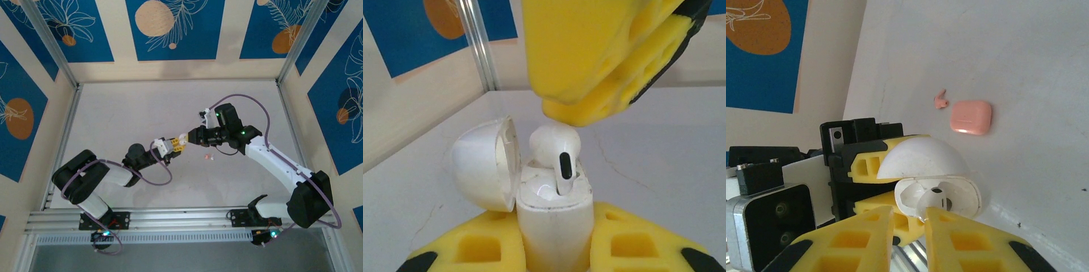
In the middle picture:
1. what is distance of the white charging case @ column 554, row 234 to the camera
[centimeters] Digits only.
6.7
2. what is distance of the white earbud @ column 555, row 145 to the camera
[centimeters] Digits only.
7.6
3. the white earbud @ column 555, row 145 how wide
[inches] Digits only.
0.5
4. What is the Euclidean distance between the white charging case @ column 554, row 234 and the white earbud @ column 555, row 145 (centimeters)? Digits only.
2.1
